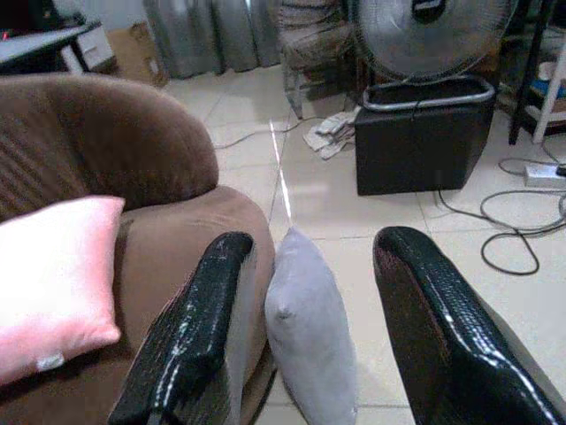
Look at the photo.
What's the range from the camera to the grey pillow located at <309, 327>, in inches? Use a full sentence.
The depth of the grey pillow located at <309, 327> is 22.5 in.
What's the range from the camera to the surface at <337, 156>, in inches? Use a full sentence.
The depth of the surface at <337, 156> is 62.7 in.
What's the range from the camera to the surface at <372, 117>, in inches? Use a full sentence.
The depth of the surface at <372, 117> is 46.1 in.
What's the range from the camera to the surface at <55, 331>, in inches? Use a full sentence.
The depth of the surface at <55, 331> is 17.8 in.
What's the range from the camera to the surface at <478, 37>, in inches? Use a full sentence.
The depth of the surface at <478, 37> is 41.4 in.
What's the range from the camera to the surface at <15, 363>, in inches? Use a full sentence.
The depth of the surface at <15, 363> is 16.7 in.
